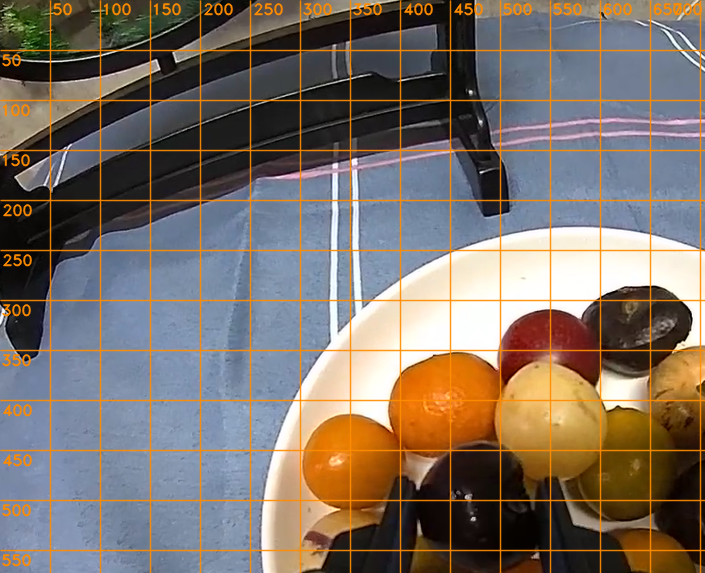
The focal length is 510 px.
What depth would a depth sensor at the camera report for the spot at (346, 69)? 42.9 centimetres.
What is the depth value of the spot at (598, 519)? 15.6 centimetres.
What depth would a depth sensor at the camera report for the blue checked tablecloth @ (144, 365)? 26.9 centimetres.
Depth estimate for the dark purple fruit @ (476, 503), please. 10.2 centimetres.
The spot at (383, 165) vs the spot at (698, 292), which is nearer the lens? The spot at (698, 292).
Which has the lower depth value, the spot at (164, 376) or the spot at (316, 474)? The spot at (316, 474).
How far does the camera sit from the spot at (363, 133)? 32.3 centimetres.
